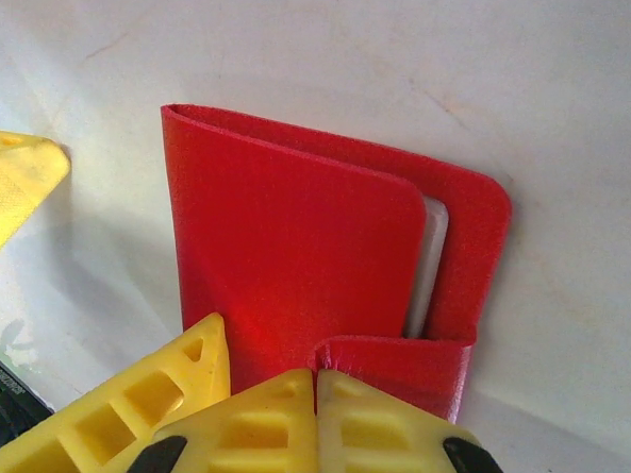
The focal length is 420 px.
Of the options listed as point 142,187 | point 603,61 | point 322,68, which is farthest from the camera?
point 142,187

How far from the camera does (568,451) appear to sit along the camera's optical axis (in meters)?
0.087

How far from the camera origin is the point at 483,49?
0.070m

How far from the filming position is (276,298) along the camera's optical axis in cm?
10.3

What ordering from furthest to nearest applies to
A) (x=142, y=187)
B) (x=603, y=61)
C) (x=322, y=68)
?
(x=142, y=187) > (x=322, y=68) > (x=603, y=61)

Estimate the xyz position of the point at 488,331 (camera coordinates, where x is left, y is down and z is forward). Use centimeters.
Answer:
(-3.6, 2.0, 8.7)

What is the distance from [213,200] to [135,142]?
1.83 inches

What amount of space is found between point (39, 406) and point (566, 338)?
37.2 centimetres

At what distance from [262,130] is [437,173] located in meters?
0.044

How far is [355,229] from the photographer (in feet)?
0.270

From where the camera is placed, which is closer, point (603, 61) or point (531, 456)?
point (603, 61)

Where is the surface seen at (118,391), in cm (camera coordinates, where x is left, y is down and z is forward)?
(4.3, 3.4, 9.0)

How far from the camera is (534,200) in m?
0.073

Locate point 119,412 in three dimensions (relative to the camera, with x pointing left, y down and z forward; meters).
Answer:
(0.042, 0.037, 0.087)

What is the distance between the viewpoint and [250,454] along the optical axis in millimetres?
60

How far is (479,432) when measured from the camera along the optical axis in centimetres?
9.7

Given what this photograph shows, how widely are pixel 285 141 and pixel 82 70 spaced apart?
84mm

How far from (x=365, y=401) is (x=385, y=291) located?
0.021 m

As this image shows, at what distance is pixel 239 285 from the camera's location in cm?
10.9

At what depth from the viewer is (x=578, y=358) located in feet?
0.259

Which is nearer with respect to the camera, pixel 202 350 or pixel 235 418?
pixel 235 418

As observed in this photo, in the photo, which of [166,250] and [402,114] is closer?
[402,114]

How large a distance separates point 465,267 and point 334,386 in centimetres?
3.4
